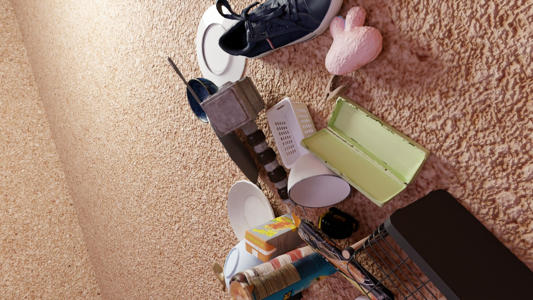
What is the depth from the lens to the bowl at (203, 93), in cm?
96.0
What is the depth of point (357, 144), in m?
0.616
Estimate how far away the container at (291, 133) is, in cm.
76.5
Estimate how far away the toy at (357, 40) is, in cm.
63.1
